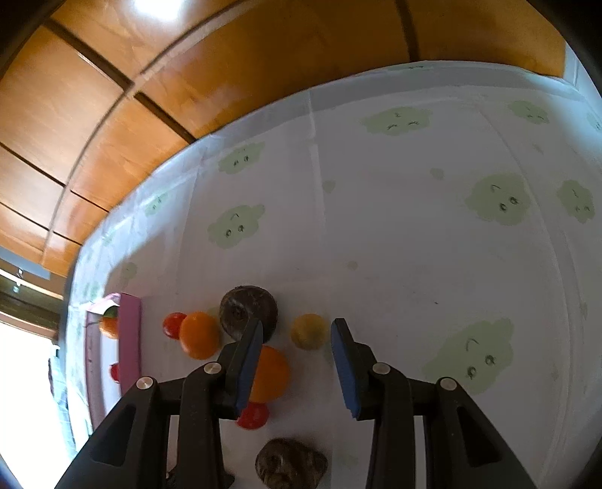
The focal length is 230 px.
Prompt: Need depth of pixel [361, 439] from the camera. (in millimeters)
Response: 113

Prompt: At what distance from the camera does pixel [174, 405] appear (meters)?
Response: 0.063

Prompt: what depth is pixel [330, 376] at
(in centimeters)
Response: 13.7

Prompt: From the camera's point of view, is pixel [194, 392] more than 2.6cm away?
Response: yes

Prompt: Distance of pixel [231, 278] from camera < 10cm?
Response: no

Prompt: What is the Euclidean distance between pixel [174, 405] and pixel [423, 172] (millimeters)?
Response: 211

